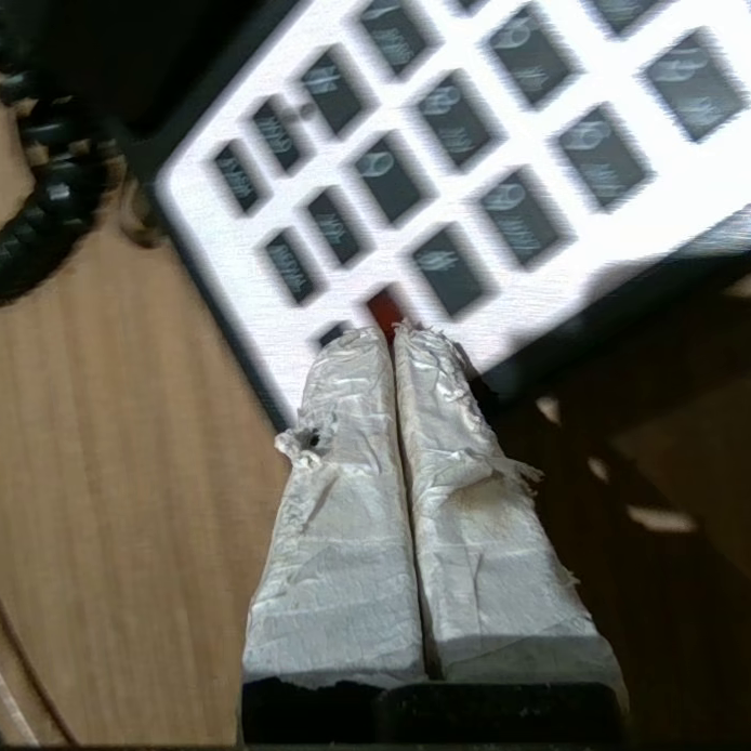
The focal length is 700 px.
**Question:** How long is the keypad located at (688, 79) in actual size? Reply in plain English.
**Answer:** 0.5 in or so.

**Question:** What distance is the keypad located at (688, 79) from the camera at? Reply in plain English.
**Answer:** The depth is 3.9 in.

